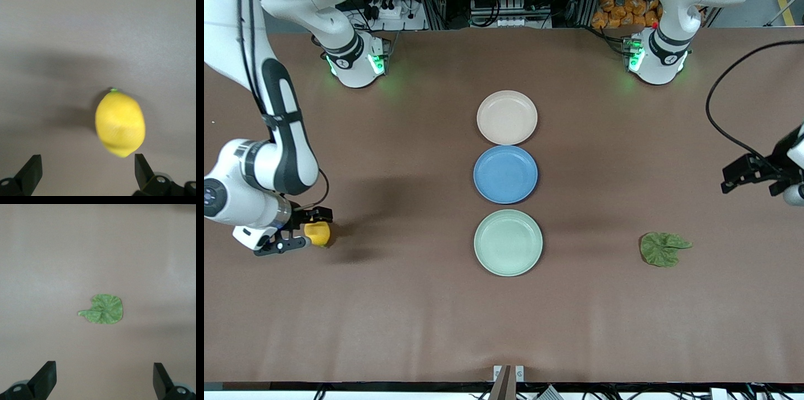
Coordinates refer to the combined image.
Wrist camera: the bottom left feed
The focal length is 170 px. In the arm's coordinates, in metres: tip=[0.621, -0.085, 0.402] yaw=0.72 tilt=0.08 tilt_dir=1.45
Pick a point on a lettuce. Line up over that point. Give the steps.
Lettuce: pixel (105, 309)
Spot straight below the gripper: (105, 322)
Gap right in the picture ≈ -0.003 m
Gap up in the picture ≈ 0.042 m
Picture right, in the arm's axes = (cos(yaw), sin(yaw)) = (cos(0.72), sin(0.72)) = (0.752, 0.659)
Picture up, in the arm's axes = (-sin(yaw), cos(yaw)) = (-0.659, 0.752)
Move = gap right * picture right + gap up * picture up = -0.003 * (0.752, 0.659) + 0.042 * (-0.659, 0.752) = (-0.030, 0.030) m
Goal = tip + move = (0.621, -0.085) + (-0.030, 0.030) = (0.591, -0.055) m
Length of the move = sqrt((-0.030)^2 + 0.030^2) = 0.042 m
Lined up to begin with (within 0.02 m)? 0.042 >= 0.02, so no
